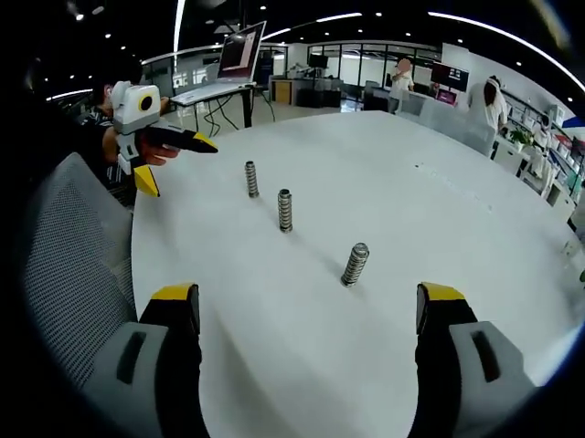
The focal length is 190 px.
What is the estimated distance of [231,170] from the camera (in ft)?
1.348

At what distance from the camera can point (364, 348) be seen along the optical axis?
135 mm

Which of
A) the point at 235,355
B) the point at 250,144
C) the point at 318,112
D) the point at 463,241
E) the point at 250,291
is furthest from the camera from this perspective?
the point at 318,112

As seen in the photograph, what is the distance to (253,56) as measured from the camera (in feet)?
1.620

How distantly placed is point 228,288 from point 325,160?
379 millimetres

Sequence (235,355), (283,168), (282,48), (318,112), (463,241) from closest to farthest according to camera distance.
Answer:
1. (235,355)
2. (463,241)
3. (283,168)
4. (318,112)
5. (282,48)

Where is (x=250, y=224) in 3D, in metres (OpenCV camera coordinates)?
(-0.069, 0.018, 0.272)

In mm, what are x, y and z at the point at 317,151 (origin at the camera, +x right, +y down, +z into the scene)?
(50, -159, 501)

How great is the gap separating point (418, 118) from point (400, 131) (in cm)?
49.4

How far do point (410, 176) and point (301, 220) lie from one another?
33.4 centimetres

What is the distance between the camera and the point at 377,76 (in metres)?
4.044

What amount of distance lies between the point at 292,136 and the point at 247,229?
1.360 ft

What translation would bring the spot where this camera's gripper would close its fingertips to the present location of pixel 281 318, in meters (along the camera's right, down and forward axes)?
(-0.021, 0.039, 0.036)

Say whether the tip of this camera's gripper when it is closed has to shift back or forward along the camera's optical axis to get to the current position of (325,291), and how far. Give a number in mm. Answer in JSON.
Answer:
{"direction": "forward", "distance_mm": 63}

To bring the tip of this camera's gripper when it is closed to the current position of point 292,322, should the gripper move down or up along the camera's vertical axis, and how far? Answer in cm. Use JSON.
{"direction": "down", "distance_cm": 4.1}

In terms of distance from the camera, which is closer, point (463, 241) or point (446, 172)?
point (463, 241)

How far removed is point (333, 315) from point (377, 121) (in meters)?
0.873

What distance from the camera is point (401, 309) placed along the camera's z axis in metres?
0.165

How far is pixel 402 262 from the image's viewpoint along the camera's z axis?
21.8 centimetres

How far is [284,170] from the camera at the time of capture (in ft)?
1.360

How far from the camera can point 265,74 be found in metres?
4.489

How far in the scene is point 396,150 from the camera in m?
0.545

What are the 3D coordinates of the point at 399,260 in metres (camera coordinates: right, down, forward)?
(0.130, 0.063, 0.220)

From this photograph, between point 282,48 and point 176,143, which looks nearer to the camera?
point 176,143

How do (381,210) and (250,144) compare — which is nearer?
(381,210)

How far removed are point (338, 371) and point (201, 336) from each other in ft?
0.415

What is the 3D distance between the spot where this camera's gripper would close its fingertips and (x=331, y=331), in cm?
6.1
